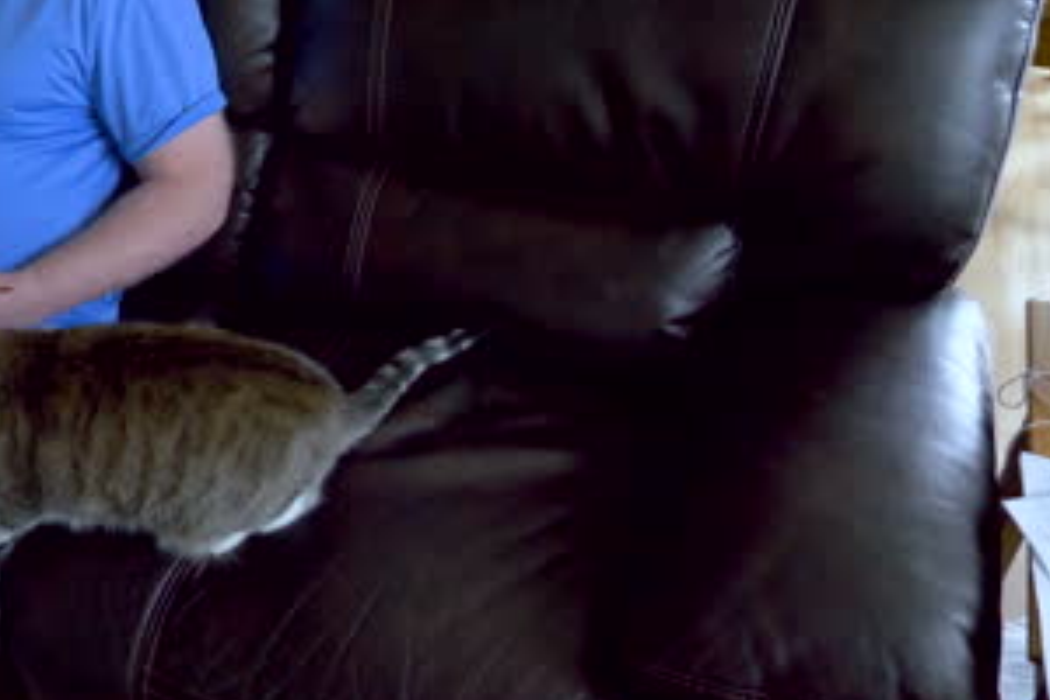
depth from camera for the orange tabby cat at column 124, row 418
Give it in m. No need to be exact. 1.2 meters.
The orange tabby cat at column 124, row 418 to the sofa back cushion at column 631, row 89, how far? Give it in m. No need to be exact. 0.5 meters.
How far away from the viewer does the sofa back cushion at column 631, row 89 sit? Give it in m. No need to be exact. 1.3 meters.
